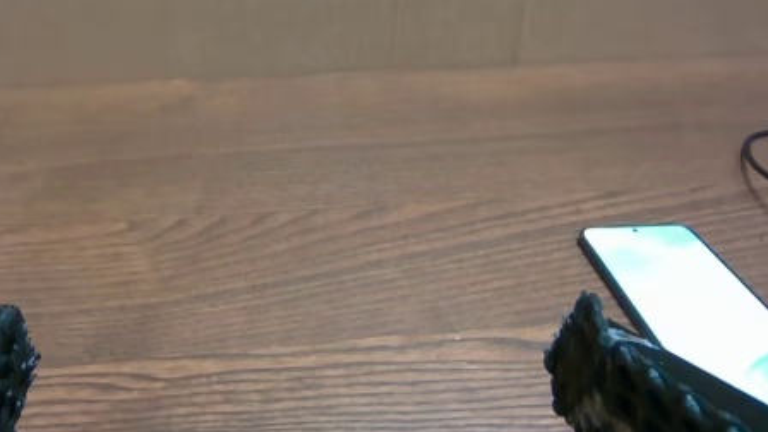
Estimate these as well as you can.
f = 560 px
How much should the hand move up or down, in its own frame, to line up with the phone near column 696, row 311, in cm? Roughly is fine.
Move 15 cm down.
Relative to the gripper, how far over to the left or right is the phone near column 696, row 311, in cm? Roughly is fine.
22 cm to the right, roughly.
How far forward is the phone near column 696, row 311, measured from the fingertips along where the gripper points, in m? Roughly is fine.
Something like 0.16 m.
